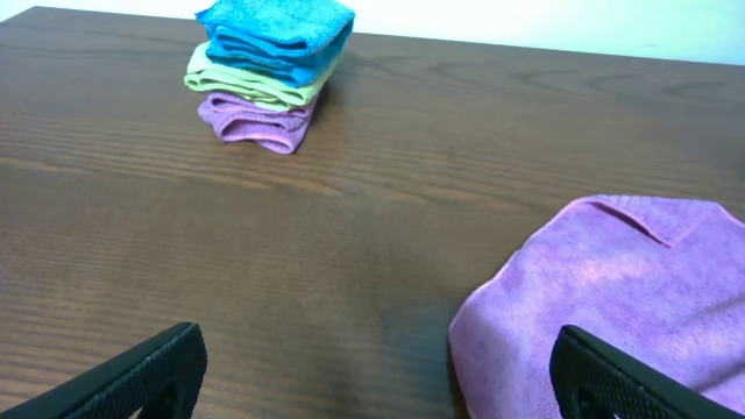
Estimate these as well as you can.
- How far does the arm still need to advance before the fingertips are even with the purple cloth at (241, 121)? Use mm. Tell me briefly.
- The approach-axis offset between the TCP and the purple cloth at (241, 121) is 281 millimetres.
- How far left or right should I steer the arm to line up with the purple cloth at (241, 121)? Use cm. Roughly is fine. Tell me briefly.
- Measured left/right from the fingertips, the purple cloth at (241, 121) sits 13 centimetres to the left.
